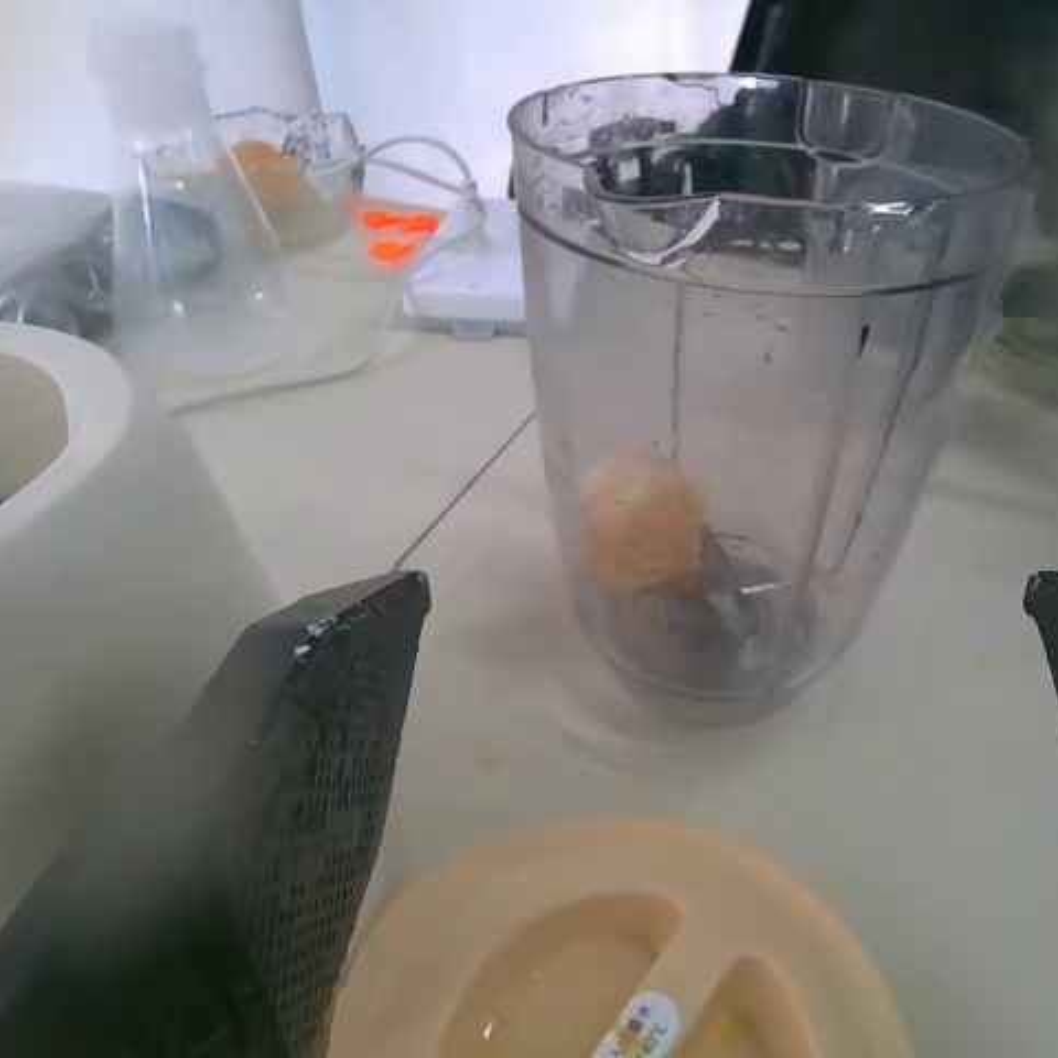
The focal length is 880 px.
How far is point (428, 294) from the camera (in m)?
0.512
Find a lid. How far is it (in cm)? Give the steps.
Pixel: (602, 937)
Opposite edges: (369, 940), (856, 940)
Span in the image = 856 - 369 = 487 px
True span: about 11.2 cm
Distance = focal length * true span / span in the image = 880 * 11.2 / 487 = 20.2 cm
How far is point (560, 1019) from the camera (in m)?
0.189
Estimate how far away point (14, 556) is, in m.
0.122
